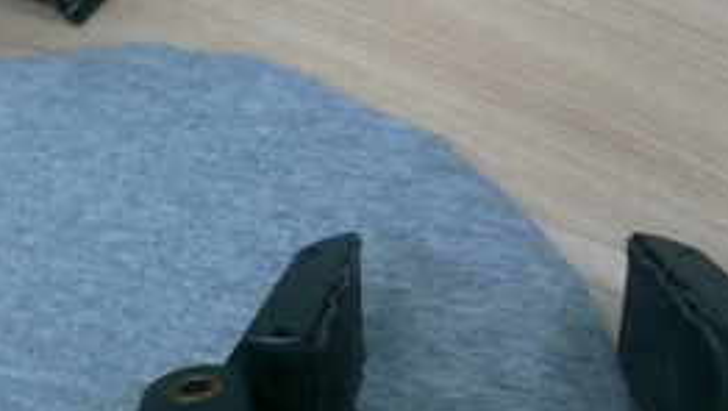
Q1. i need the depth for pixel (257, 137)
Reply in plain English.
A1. Approximately 12.9 cm.

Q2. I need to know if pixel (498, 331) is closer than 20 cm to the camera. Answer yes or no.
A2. Yes

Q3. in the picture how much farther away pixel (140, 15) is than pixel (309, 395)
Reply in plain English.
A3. Roughly 8.9 cm.

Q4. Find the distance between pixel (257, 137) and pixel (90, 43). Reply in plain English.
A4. Roughly 5.7 cm.

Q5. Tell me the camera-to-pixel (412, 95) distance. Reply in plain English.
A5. Roughly 13.6 cm.

